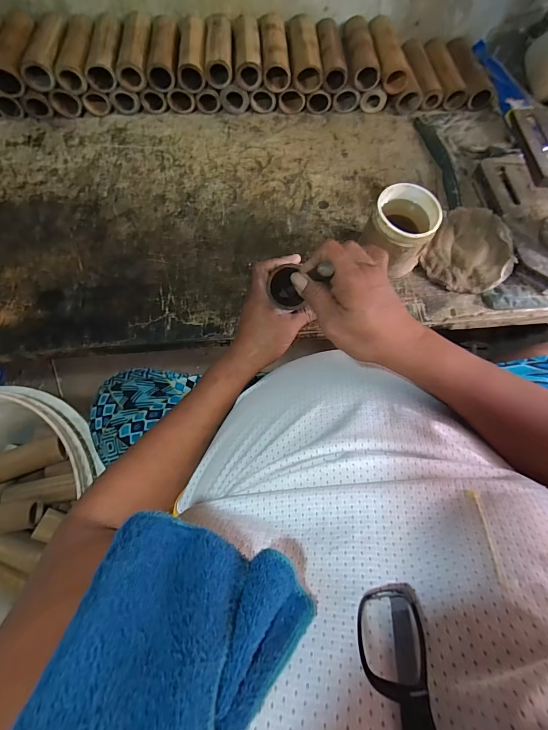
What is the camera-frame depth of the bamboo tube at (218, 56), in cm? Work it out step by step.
Edge pixels: (217, 14), (219, 90)
Actual size across the view ≈ 15.2 cm
Apparent size = √((219 − 217)² + (90 − 14)²) = 76 px
Focal length ≈ 360 px
Depth = focal length × actual size / apparent size = 360 × 15.2 / 76 = 72.0 cm
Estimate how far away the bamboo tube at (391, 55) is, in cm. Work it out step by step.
Edge pixels: (381, 15), (398, 94)
Actual size across the view ≈ 17.1 cm
Apparent size = √((398 − 381)² + (94 − 15)²) = 81 px
Depth = focal length × actual size / apparent size = 360 × 17.1 / 81 = 76.0 cm
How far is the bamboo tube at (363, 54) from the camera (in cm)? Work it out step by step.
Edge pixels: (354, 16), (367, 90)
Actual size across the view ≈ 15.8 cm
Apparent size = √((367 − 354)² + (90 − 16)²) = 75 px
Depth = focal length × actual size / apparent size = 360 × 15.8 / 75 = 75.8 cm
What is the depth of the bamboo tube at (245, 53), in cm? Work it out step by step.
Edge pixels: (246, 15), (248, 91)
Actual size across the view ≈ 15.4 cm
Apparent size = √((248 − 246)² + (91 − 15)²) = 76 px
Depth = focal length × actual size / apparent size = 360 × 15.4 / 76 = 72.9 cm
